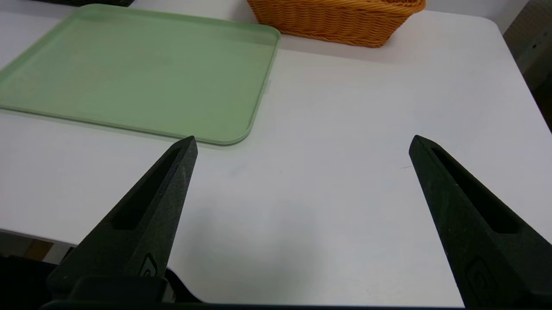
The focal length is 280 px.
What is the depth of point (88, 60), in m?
0.44
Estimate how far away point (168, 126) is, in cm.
36.4
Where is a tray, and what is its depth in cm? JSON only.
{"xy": [130, 73], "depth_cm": 42.3}
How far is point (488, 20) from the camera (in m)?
0.55
